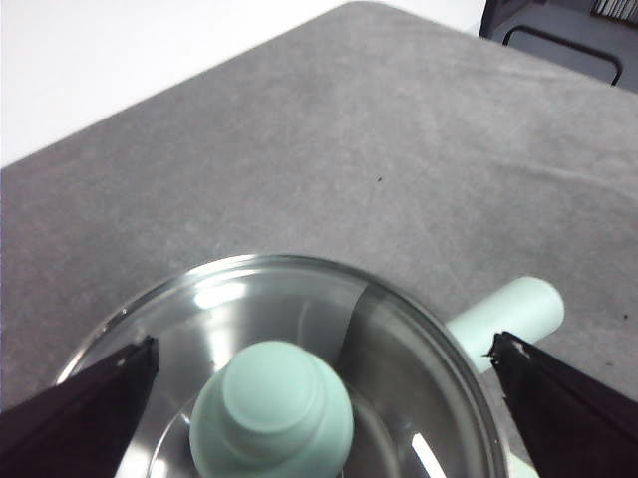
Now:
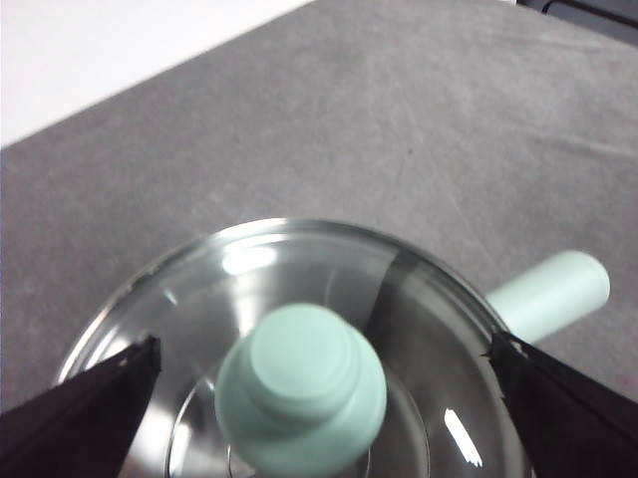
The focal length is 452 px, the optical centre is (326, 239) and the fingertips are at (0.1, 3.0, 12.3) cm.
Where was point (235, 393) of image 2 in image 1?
[209, 429]
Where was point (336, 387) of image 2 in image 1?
[304, 420]
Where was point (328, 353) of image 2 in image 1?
[296, 388]
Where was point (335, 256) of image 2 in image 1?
[307, 288]
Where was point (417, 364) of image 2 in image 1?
[386, 390]
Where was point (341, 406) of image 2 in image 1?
[309, 438]
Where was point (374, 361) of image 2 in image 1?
[341, 393]
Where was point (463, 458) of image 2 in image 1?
out of view
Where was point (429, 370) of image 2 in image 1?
[396, 397]
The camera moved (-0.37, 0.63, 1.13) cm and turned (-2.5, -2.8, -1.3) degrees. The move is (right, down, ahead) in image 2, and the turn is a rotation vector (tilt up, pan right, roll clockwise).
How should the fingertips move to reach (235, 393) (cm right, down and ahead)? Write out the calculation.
In image 1: (209, 429)
Lens distortion: small
Without the rotation = (209, 429) rotated by (2.5, 2.8, 1.3) degrees = (230, 402)
Parallax in y = 402 - 393 = 9 px, too small to triangulate
Depth by eye ≈ 12.5 cm
Right of the camera = (x - centre x) · depth / focal length = (235 - 326) · 12.5 / 452 = -2.5 cm
Down from the camera = (y - centre y) · depth / focal length = (393 - 239) · 12.5 / 452 = 4.3 cm
From the fingertips = (right, down, depth) - fingertips = (-2.5, 4.3, 12.5) - (0.1, 3.0, 12.3) = (-2.6, 1.3, 0.2) cm
Would the fingertips close on that exact spot? maybe
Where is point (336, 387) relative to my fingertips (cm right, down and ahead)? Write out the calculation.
In image 1: (304, 420)
Lens distortion: small
Without the rotation = (304, 420) rotated by (2.5, 2.8, 1.3) degrees = (322, 397)
Parallax in x = 322 - 336 = -14 px
Pixels from centre = 322 - 326 = -4 px
Depth = (focal length · move right - pixels from centre · move ahead) / parallax = (452 · (-0.37) - (-4) · 1.13) / (-14) = (-167.24 - (-4.52)) / (-14) = -162.72 / (-14) = 11.6 cm
Right of the camera = (x - centre x) · depth / focal length = (336 - 326) · 11.6 / 452 = 0.3 cm
Down from the camera = (y - centre y) · depth / focal length = (387 - 239) · 11.6 / 452 = 3.8 cm
From the fingertips = (right, down, depth) - fingertips = (0.3, 3.8, 11.6) - (0.1, 3.0, 12.3) = (0.2, 0.8, -0.7) cm
Would the fingertips close on that exact spot? yes
